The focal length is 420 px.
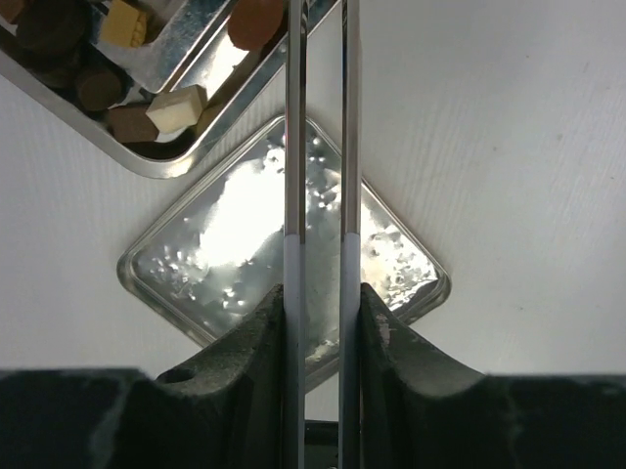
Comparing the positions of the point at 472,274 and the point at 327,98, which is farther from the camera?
the point at 472,274

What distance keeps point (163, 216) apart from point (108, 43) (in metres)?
0.110

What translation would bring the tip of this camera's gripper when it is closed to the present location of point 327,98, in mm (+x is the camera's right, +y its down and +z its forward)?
(5, -104, 113)

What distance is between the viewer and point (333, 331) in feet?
1.117

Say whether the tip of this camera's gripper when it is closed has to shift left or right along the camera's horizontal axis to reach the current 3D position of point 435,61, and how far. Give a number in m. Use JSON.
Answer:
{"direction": "right", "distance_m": 0.071}

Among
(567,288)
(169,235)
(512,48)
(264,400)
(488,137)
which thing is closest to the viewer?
(264,400)

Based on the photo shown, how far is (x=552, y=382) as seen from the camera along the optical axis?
3.3cm

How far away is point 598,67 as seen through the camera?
0.828 ft

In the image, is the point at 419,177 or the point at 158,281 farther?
the point at 158,281

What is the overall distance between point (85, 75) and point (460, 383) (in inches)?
10.07

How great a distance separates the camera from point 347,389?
11.7 centimetres

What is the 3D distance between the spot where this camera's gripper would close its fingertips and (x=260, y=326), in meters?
0.051

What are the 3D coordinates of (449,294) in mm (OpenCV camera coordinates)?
(106, 46, 322)

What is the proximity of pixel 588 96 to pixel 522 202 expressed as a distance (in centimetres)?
7.8

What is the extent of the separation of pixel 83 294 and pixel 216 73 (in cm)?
19.8

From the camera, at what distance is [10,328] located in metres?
0.341

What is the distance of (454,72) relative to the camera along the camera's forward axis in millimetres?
255

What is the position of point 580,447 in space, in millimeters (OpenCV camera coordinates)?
(20, 16, 30)

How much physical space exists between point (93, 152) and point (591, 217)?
0.347 m

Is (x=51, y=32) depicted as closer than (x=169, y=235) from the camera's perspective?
Yes

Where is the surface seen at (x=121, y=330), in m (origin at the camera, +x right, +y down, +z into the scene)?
(-0.153, 0.077, 0.342)

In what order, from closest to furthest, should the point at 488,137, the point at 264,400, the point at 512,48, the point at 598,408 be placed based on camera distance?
the point at 598,408
the point at 264,400
the point at 512,48
the point at 488,137

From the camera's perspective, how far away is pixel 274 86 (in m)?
0.259

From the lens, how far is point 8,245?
308 mm

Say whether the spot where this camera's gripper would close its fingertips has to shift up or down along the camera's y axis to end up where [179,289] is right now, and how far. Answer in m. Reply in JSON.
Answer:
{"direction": "down", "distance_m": 0.023}

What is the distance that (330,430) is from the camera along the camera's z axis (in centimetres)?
39.5

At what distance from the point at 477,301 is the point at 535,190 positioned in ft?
0.319
